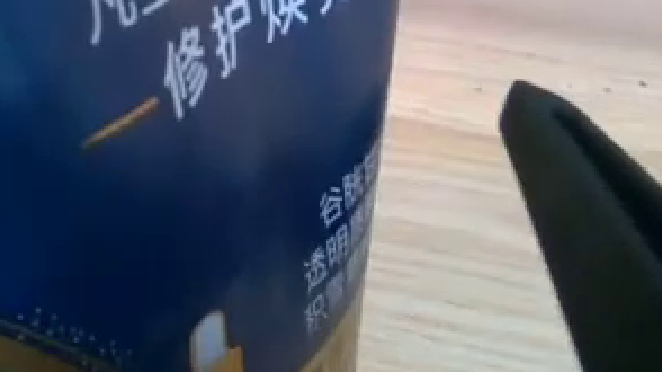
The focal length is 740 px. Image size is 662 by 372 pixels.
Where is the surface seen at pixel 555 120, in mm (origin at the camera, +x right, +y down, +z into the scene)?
(33, -10, 117)

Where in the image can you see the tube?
[102,73]

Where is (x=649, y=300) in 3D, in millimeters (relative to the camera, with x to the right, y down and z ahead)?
(35, 13, 91)

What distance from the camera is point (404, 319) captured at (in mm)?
209

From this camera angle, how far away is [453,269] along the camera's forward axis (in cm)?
22.6

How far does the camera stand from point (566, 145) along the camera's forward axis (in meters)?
0.112

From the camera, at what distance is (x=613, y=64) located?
0.323 metres

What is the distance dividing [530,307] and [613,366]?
123mm

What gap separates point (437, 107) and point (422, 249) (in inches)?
3.02

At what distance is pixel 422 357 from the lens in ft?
0.658

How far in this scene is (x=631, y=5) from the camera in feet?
1.197

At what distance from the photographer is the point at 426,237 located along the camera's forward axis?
0.234 m

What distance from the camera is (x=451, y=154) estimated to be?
0.267 meters
